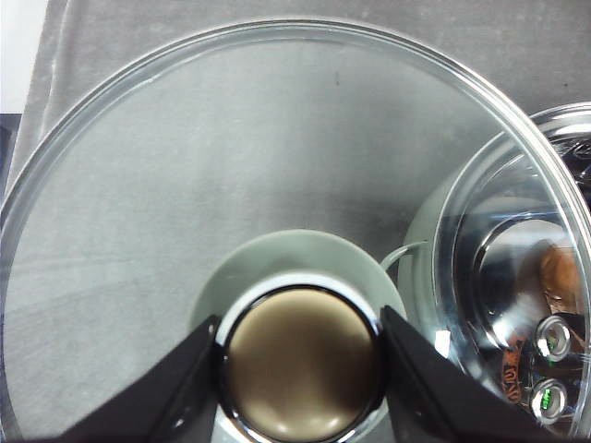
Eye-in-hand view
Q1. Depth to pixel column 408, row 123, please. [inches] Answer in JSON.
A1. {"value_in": 17.7}

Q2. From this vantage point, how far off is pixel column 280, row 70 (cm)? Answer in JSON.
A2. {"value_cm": 47.1}

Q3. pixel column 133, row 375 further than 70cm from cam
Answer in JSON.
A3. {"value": false}

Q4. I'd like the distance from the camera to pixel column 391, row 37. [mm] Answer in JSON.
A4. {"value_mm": 160}

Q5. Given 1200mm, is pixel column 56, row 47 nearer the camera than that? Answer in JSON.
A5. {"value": true}

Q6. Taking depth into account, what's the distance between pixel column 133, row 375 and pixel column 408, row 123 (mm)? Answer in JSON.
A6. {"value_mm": 378}

